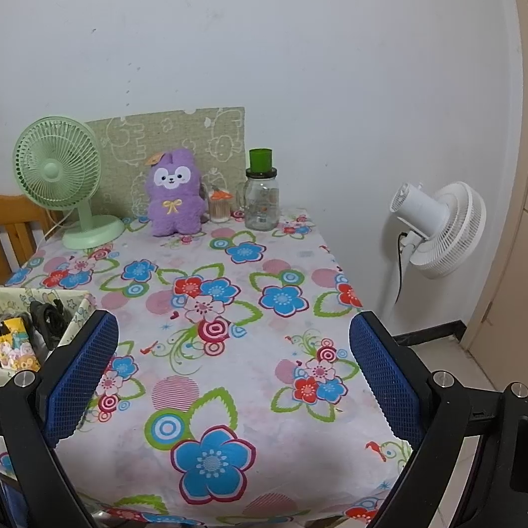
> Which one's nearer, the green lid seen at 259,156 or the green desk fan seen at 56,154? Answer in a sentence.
Of the green lid seen at 259,156 and the green desk fan seen at 56,154, the camera is closer to the green desk fan.
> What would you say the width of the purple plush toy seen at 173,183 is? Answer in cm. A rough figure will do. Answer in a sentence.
The breadth of the purple plush toy seen at 173,183 is about 13 cm.
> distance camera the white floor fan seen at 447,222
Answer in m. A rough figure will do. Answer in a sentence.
From where the picture was taken, the white floor fan seen at 447,222 is about 0.67 m away.
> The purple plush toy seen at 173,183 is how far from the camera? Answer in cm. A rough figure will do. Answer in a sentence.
Measured from the camera, the purple plush toy seen at 173,183 is 72 cm away.
